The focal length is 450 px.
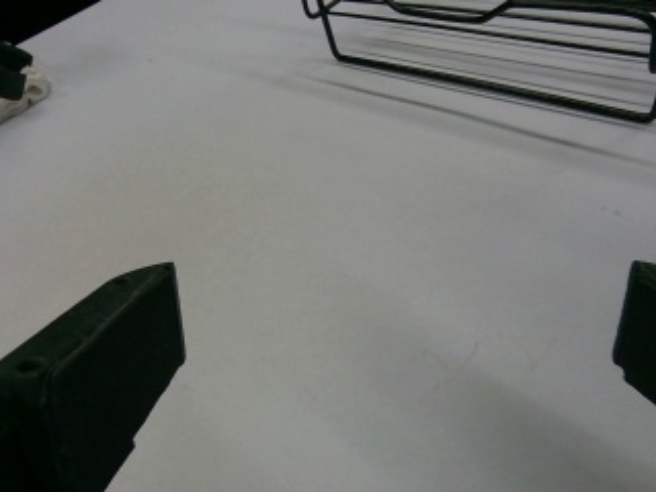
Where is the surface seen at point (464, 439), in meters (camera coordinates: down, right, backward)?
(0.058, 0.041, -0.131)

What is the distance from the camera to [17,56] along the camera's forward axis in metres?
0.39

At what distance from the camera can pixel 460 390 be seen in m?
0.14

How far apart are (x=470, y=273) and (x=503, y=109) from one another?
107 mm

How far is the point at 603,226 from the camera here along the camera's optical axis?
0.543ft

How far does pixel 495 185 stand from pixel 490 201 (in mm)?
11

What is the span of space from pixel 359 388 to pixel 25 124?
1.207ft

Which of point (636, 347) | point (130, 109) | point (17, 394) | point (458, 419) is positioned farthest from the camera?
point (130, 109)

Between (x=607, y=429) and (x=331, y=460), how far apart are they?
0.269ft

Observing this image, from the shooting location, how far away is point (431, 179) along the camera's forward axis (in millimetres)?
207

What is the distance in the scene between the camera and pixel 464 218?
0.612 feet

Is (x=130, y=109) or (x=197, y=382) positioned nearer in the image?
(x=197, y=382)

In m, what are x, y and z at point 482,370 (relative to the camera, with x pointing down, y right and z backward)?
(0.041, 0.051, -0.143)

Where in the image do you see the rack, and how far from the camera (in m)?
(517, 52), 0.257 m

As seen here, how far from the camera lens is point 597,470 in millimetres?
116

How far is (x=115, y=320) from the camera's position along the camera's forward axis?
71mm

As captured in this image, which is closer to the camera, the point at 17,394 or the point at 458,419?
the point at 17,394

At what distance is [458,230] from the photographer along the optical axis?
0.601ft
